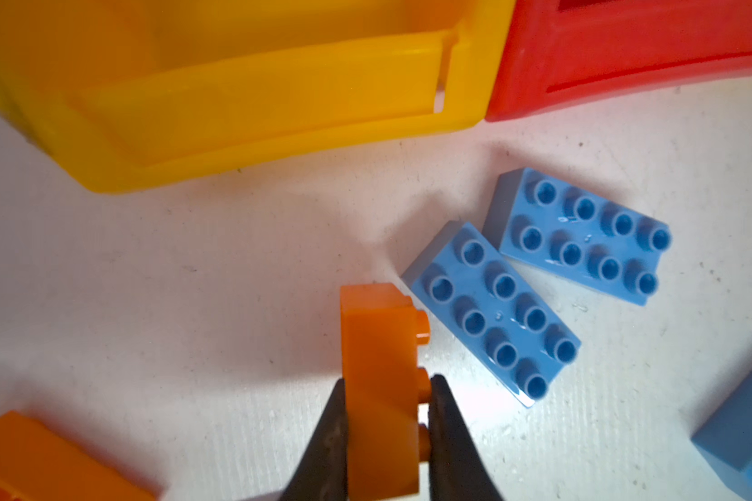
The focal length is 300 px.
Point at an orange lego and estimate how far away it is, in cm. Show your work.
Pixel: (393, 456)
Edge pixels: (345, 393), (430, 391)
Size in pixels = sqrt((430 - 345)^2 + (393 - 391)^2) = 85 px
True size ≈ 2.5 cm
Depth = focal length * true size / size in pixels = 300 * 2.5 / 85 = 8.8 cm
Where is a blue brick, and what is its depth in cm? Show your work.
Pixel: (554, 226)
Edge pixels: (491, 202), (657, 264)
Size in pixels = sqrt((657 - 491)^2 + (264 - 202)^2) = 177 px
True size ≈ 6.6 cm
Depth = focal length * true size / size in pixels = 300 * 6.6 / 177 = 11.2 cm
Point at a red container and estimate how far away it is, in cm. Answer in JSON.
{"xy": [620, 26], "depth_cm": 8.7}
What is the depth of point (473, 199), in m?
0.129
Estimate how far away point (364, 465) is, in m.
0.083
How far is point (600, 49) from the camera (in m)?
0.091
